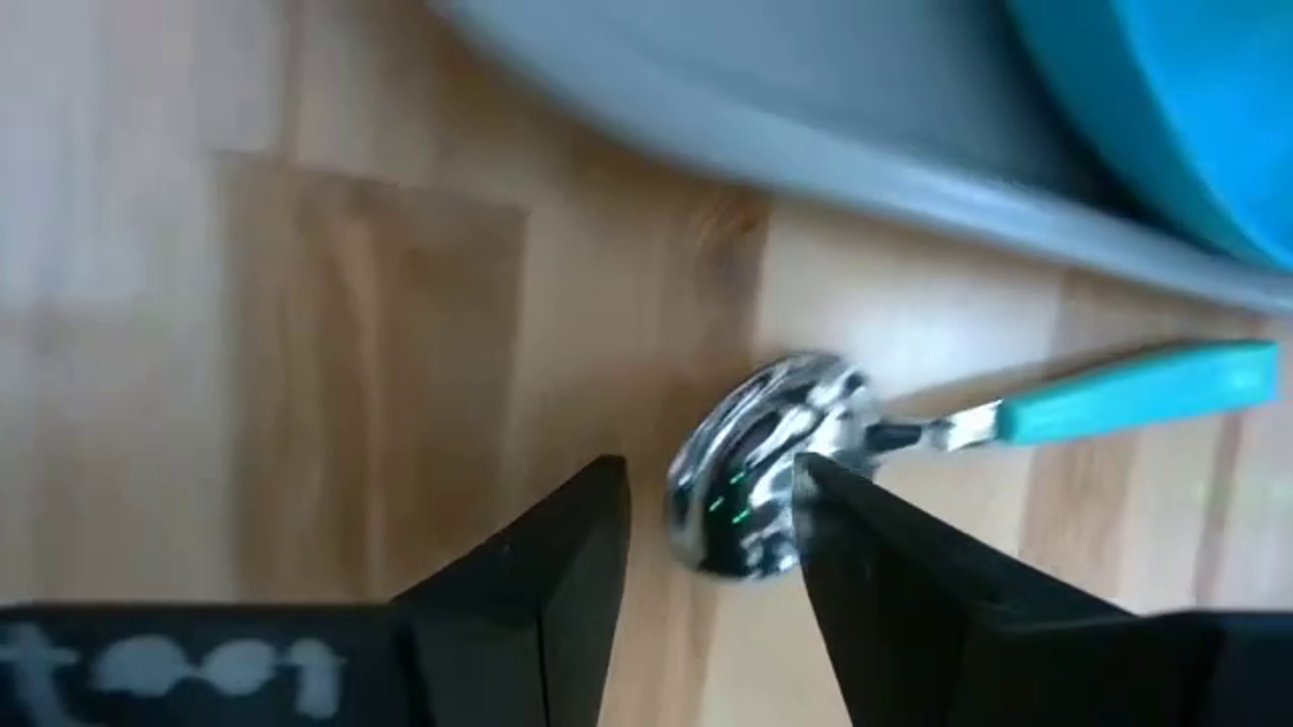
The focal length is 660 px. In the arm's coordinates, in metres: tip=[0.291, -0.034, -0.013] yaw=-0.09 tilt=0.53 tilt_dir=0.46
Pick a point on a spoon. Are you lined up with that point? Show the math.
Spoon: pixel (778, 463)
Going straight down, the gripper lands at: (711, 484)
Gap right in the image ~ 0.007 m
Gap up in the image ~ 0.005 m
Image right, in the arm's axes = (cos(yaw), sin(yaw)) = (cos(-0.09), sin(-0.09)) = (0.996, -0.090)
Image up, in the arm's axes = (-sin(yaw), cos(yaw)) = (0.090, 0.996)
Move = gap right * image right + gap up * image up = 0.007 * (0.996, -0.090) + 0.005 * (0.090, 0.996) = (0.007, 0.004) m
Goal = tip + move = (0.291, -0.034) + (0.007, 0.004) = (0.298, -0.030) m
Length of the move = sqrt(0.007**2 + 0.004**2) = 0.008 m
Lined up (within 0.02 m)? 0.008 < 0.02, so yes
